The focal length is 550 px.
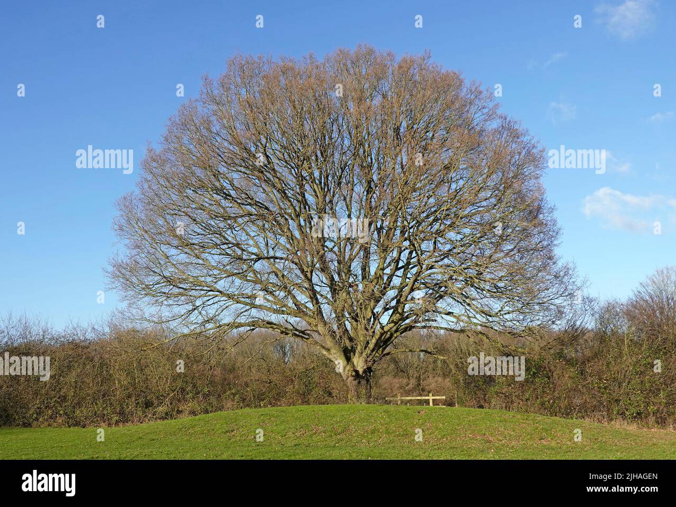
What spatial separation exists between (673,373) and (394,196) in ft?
43.9

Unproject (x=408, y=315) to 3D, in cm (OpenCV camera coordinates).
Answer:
(280, 247, 2180)

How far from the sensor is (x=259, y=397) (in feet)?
88.0

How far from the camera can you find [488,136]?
20777 millimetres

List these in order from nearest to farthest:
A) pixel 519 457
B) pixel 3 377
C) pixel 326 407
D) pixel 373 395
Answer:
pixel 519 457 < pixel 326 407 < pixel 3 377 < pixel 373 395

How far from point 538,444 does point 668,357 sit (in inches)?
408

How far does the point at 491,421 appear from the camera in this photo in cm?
1778

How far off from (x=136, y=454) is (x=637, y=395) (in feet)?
62.5

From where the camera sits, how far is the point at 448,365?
87.8ft

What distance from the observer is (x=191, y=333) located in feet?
72.8

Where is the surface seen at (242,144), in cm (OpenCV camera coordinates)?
(-370, -420, 2117)

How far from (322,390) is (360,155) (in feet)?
39.3

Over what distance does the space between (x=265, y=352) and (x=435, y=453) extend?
16.5 meters

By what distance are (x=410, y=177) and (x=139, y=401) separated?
15657 millimetres

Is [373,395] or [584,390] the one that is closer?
[584,390]

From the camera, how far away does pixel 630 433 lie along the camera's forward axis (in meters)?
17.7

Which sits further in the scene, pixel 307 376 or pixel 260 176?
pixel 307 376

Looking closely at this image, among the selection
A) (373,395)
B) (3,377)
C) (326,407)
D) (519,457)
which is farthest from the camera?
(373,395)

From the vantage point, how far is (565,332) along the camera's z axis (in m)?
22.3

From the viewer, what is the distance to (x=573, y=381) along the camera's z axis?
905 inches

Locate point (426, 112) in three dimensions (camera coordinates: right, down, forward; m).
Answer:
(3.44, -5.46, 21.30)
